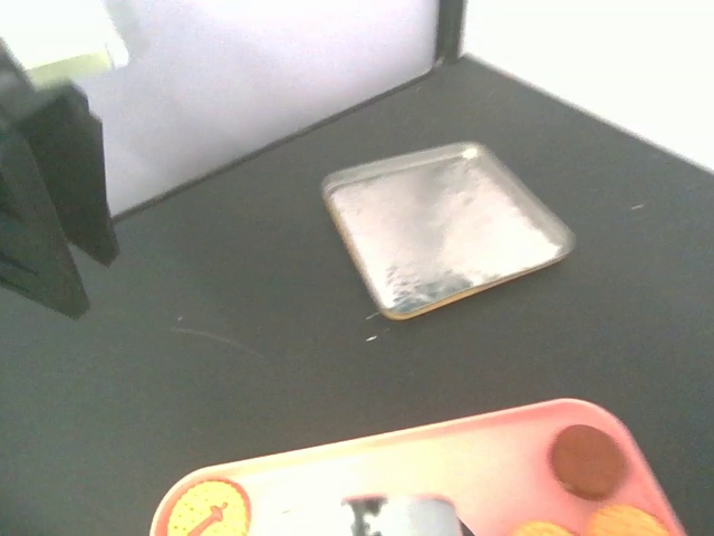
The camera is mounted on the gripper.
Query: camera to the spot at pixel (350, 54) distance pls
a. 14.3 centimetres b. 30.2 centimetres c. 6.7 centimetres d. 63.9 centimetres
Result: d.
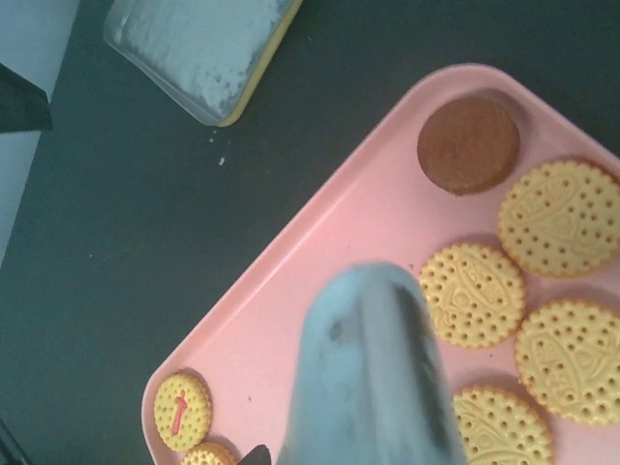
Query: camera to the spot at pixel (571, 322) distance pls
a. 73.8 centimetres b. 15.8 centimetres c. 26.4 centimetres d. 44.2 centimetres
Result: b.
